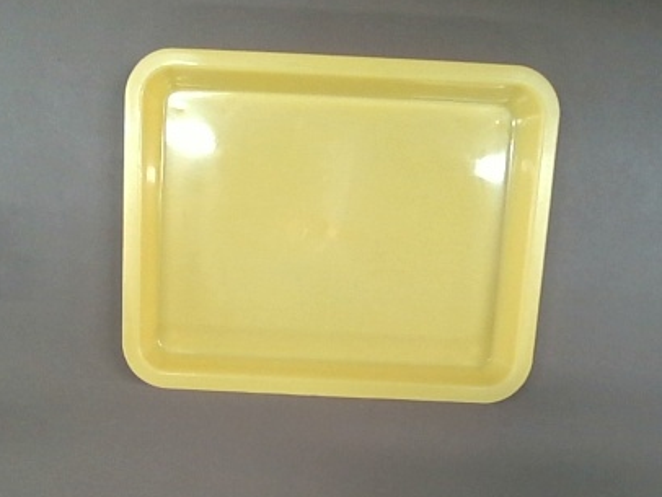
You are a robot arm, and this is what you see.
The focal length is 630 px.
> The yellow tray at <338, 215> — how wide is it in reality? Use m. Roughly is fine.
approximately 0.33 m
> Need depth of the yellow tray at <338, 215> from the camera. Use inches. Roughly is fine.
approximately 20 in
